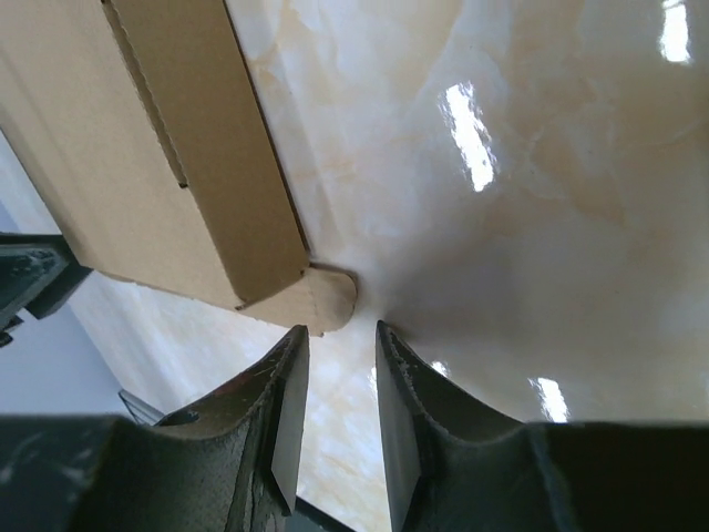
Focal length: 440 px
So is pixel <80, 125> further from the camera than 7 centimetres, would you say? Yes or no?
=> yes
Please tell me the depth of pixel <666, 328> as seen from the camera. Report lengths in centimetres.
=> Its depth is about 8.7 centimetres.
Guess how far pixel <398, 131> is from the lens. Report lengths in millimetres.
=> Looks like 107 millimetres.
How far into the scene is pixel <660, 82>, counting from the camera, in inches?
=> About 2.7 inches from the camera.
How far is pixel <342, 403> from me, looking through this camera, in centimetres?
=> About 19.9 centimetres.
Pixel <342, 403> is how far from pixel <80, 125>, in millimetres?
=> Somewhere around 156 millimetres.
